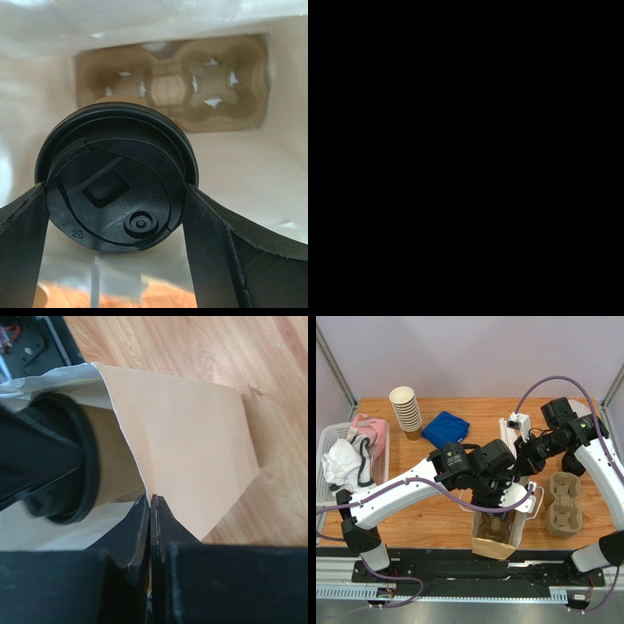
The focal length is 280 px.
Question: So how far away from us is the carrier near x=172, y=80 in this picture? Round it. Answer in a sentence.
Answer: The camera sees the carrier near x=172, y=80 at a depth of 13 inches.

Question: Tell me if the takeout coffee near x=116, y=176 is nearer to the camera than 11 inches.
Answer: yes

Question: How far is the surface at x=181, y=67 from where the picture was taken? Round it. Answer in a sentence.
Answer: Along the camera's viewing axis, the surface at x=181, y=67 is 13 inches out.

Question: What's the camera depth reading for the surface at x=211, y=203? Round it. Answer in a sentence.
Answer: Along the camera's viewing axis, the surface at x=211, y=203 is 5 inches out.

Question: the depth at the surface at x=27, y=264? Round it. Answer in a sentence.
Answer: The scene depth at the surface at x=27, y=264 is 4 inches.

